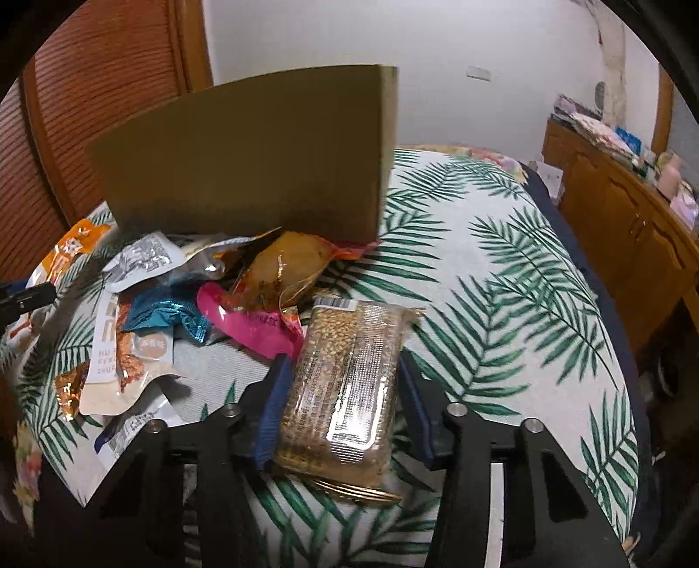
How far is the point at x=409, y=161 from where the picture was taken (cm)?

It's 30.8 cm away.

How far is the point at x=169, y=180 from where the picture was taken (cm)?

It's 17.4 cm away.

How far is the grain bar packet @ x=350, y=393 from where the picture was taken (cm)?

It's 10.0 cm away.

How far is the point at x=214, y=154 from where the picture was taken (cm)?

It's 15.2 cm away.

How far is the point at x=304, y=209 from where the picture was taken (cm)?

It's 17.8 cm away.

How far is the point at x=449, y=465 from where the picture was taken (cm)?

It's 6.0 cm away.

